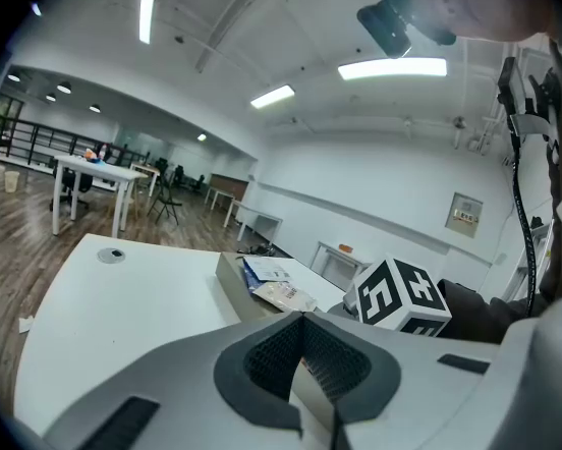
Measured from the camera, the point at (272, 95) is 2.39 meters away.
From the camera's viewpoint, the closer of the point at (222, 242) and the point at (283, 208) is the point at (222, 242).
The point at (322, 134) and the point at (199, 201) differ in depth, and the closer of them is the point at (322, 134).
